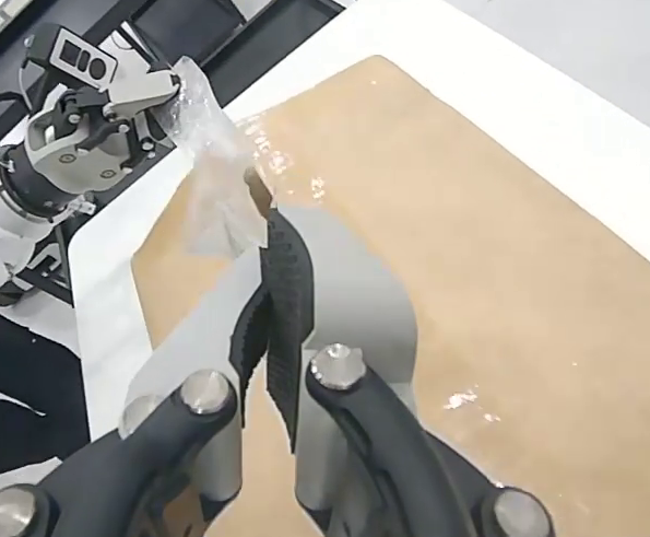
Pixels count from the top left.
[INFO] depth at pixel x=436, y=529: 2.6 inches
[INFO] Euclidean distance pixel x=106, y=313 to pixel x=575, y=32: 44.1 inches
[INFO] further back: pixel x=540, y=396 or pixel x=106, y=313: Pixel x=106, y=313
[INFO] pixel x=294, y=271 or pixel x=575, y=32 in front: Pixel x=294, y=271
[INFO] est. distance pixel x=436, y=529 to pixel x=540, y=396: 6.6 inches
[INFO] pixel x=282, y=304 range from camera: 4.2 inches
